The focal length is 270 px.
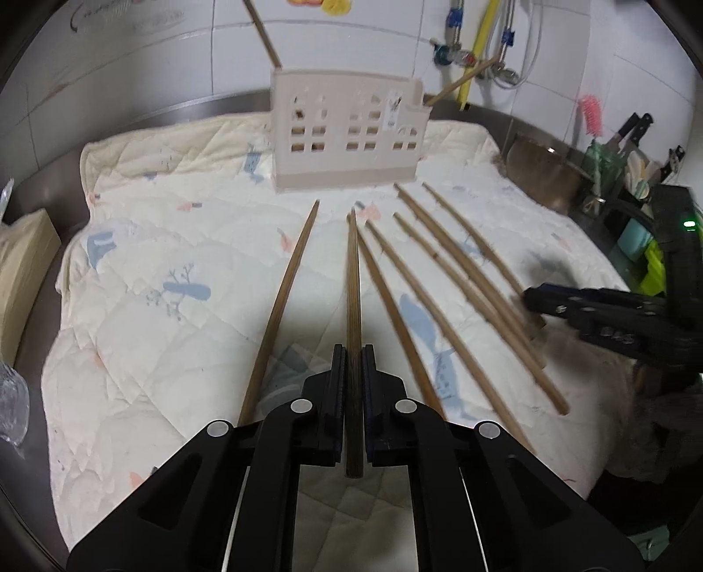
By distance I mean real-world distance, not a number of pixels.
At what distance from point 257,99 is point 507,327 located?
15.42 inches

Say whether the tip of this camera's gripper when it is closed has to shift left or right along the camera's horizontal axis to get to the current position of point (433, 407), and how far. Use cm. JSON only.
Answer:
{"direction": "right", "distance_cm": 4.6}

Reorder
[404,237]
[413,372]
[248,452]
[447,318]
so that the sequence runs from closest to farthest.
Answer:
1. [248,452]
2. [413,372]
3. [447,318]
4. [404,237]

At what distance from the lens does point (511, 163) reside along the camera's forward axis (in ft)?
1.299

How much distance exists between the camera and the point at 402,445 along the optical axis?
0.206 ft

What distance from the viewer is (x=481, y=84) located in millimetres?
417

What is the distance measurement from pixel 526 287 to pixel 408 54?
0.418 m

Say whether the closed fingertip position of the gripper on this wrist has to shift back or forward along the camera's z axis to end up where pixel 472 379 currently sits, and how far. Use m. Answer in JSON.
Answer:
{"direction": "forward", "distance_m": 0.025}

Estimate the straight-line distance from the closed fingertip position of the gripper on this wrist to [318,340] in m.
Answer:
0.044

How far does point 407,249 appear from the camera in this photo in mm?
238

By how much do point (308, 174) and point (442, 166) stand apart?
24.7 cm

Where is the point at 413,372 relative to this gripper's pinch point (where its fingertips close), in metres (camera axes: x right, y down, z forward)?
(0.036, 0.019, 0.027)

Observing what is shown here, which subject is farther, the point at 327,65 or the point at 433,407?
the point at 327,65

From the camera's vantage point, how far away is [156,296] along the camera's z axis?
0.570 feet

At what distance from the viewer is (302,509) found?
0.317 feet

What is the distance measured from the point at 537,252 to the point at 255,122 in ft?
1.288

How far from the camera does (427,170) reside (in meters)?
0.389

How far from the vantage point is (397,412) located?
7.2 centimetres

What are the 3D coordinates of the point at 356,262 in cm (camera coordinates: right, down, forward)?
(0.2, -1.7, 21.3)

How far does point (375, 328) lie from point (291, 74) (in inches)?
9.57

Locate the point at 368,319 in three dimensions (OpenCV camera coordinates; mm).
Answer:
(10, 24, 183)

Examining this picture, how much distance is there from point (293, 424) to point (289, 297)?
131mm

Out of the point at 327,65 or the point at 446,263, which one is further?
the point at 327,65

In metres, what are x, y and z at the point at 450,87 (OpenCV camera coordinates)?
(0.119, -0.242, 0.253)

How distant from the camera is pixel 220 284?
19.1 cm

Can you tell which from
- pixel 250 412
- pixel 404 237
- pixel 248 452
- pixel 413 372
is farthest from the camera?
pixel 404 237

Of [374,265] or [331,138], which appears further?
[331,138]
